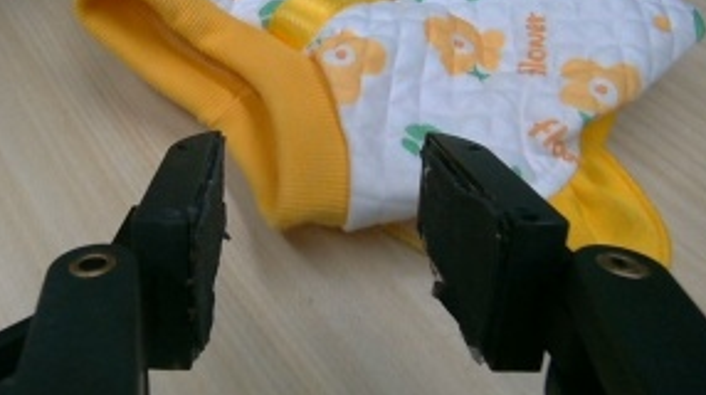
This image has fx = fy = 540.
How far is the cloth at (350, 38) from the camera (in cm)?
18.3
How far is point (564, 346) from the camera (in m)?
0.067
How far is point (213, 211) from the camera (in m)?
0.087
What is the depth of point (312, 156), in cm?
15.8
